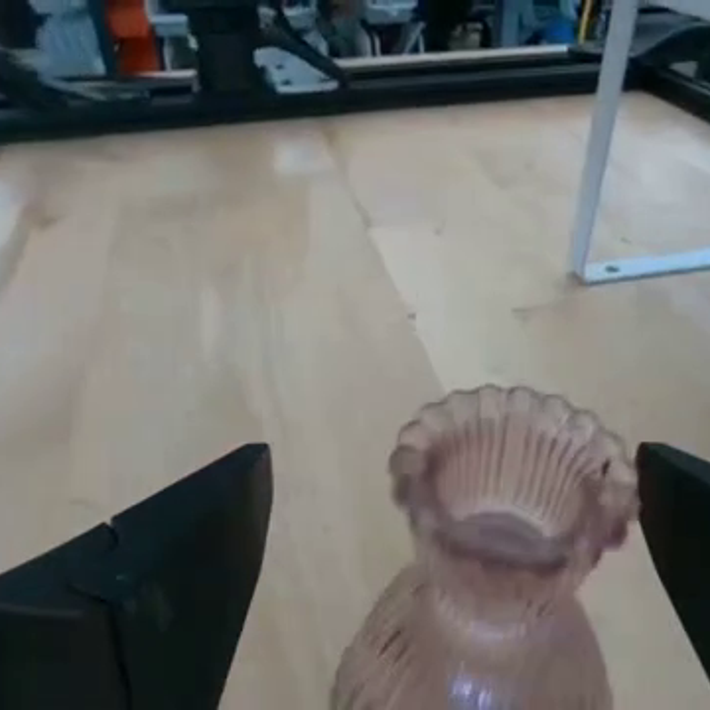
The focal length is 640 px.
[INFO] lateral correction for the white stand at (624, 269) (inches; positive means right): +4.2
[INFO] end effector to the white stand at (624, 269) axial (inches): 8.6
